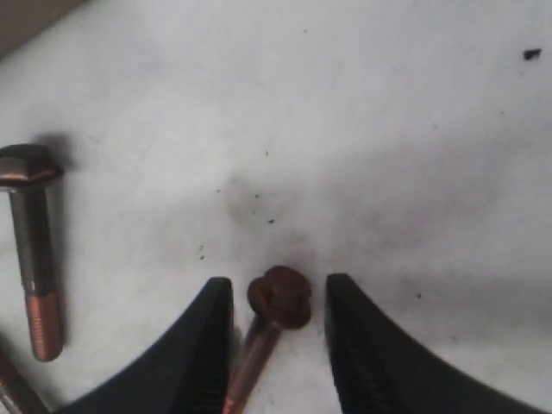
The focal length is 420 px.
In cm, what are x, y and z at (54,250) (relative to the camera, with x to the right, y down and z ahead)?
(-7.3, 2.0, 14.1)

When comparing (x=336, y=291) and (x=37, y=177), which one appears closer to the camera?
(x=336, y=291)

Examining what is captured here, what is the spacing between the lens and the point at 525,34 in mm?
106

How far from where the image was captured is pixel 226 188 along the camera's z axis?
0.127 meters

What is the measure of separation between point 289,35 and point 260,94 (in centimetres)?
1.7

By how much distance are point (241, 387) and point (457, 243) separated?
80 mm

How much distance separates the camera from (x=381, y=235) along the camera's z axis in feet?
0.410

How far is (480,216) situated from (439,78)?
4.0cm

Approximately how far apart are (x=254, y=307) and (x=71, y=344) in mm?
74

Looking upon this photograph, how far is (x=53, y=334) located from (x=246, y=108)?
0.338 feet

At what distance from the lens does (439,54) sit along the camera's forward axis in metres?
0.110

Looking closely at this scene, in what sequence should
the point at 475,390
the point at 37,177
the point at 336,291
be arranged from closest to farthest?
the point at 475,390, the point at 336,291, the point at 37,177

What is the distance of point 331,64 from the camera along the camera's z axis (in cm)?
11.4

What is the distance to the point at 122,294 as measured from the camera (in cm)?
14.2

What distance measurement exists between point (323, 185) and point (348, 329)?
0.044 m

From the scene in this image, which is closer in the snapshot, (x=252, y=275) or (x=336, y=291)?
(x=336, y=291)

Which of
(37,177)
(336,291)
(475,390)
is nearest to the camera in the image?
(475,390)

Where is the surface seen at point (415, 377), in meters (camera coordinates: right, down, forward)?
(0.023, 0.031, 0.070)

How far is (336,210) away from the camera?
0.410 feet

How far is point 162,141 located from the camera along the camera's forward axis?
12.6 centimetres

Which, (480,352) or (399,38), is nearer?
(399,38)

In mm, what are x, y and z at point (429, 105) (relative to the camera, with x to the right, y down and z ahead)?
(41, -22, 114)

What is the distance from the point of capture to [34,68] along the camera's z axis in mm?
125
